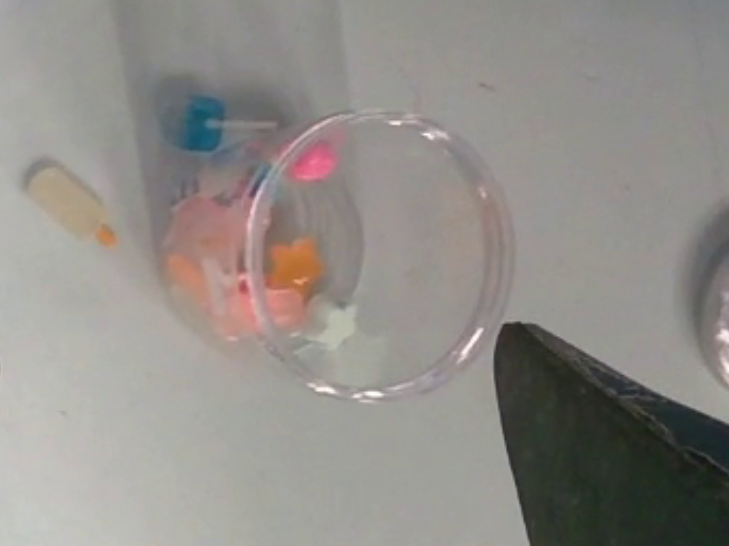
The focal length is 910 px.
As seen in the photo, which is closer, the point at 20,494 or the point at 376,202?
the point at 20,494

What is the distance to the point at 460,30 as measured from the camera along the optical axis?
0.382 m

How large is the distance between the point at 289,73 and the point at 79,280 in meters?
0.113

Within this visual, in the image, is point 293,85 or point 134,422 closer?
point 134,422

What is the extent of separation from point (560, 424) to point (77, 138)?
23.7 cm

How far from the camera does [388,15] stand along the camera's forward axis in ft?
1.202

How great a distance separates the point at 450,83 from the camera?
38.1 centimetres

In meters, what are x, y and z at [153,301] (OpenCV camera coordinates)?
(-0.078, 0.010, 0.327)

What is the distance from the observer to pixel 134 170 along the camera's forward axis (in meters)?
0.321

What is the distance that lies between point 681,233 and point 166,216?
0.802ft

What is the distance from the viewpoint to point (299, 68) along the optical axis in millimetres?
350

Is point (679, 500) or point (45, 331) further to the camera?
point (45, 331)

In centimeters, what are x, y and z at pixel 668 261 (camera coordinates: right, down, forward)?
(13.7, -0.6, 43.7)

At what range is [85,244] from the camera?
1.030ft

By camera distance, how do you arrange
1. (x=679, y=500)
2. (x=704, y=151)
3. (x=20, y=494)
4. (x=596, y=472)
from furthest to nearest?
(x=704, y=151) > (x=20, y=494) > (x=596, y=472) > (x=679, y=500)

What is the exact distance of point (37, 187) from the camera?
0.305 meters

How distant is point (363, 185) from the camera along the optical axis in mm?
359

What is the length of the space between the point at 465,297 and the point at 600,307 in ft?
0.502

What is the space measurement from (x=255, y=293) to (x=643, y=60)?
26.2 centimetres

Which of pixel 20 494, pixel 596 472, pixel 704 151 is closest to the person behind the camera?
pixel 596 472

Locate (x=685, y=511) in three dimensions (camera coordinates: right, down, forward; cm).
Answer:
(2.9, 2.2, 8.9)

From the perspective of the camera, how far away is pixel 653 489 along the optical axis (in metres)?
0.096

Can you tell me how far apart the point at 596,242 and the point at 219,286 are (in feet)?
0.608
